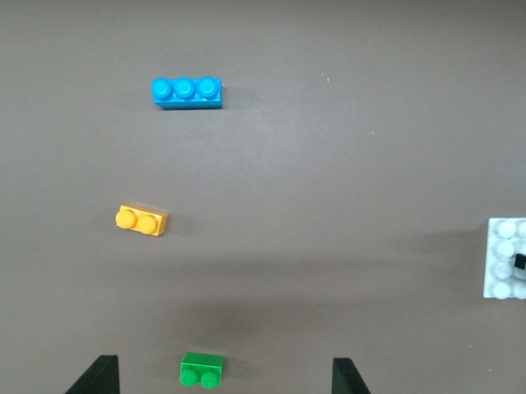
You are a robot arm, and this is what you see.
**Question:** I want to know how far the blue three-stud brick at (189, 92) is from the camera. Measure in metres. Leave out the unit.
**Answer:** 0.491

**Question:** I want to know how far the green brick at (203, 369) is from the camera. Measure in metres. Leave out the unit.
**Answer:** 0.547

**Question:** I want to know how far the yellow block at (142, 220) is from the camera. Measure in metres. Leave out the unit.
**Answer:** 0.515

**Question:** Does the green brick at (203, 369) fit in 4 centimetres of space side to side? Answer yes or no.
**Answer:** no

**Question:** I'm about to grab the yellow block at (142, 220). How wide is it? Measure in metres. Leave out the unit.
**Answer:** 0.036

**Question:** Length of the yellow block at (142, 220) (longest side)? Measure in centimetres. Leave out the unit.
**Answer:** 7.2

